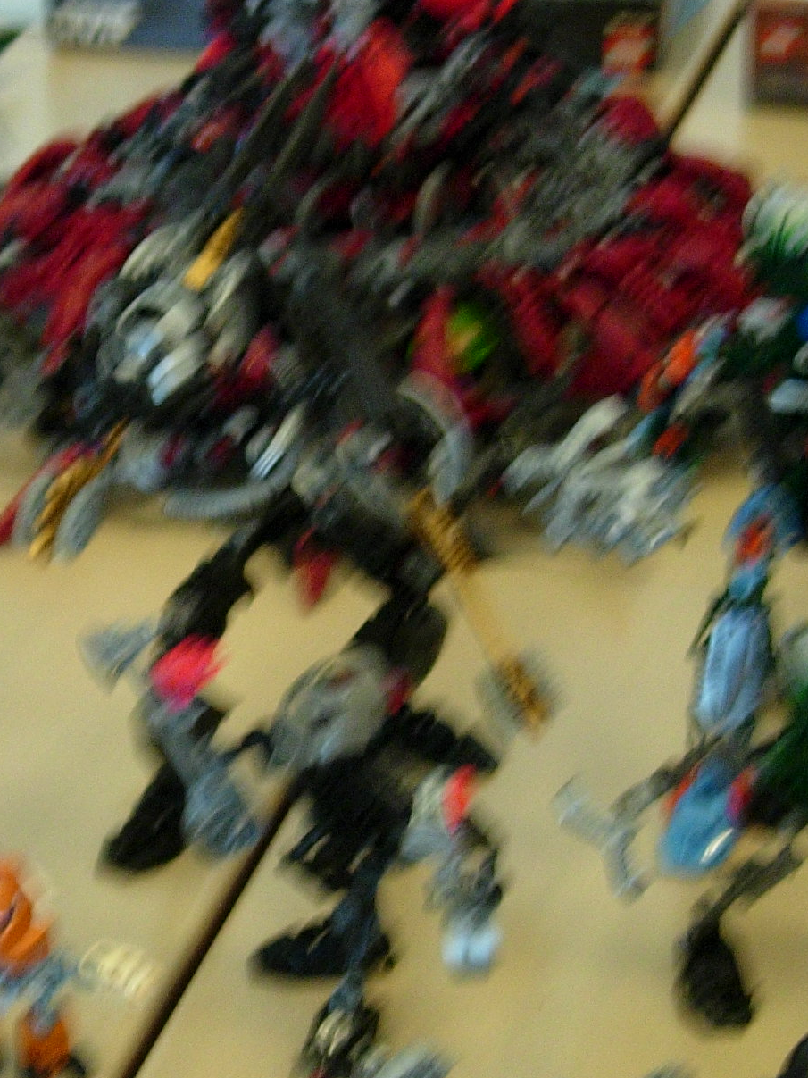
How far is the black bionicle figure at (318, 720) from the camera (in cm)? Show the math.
Edge pixels: (290, 488), (290, 978)
Real size ≈ 13.5 cm
Size in the image = 978 − 488 = 490 px
Focal length ≈ 3570 px
Depth = focal length × real size / size in the image = 3570 × 13.5 / 490 = 98.4 cm
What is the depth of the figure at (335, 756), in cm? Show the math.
Edge pixels: (294, 490), (294, 979)
Real size ≈ 13.5 cm
Size in the image = 979 − 490 = 489 px
Depth = focal length × real size / size in the image = 3570 × 13.5 / 489 = 98.6 cm
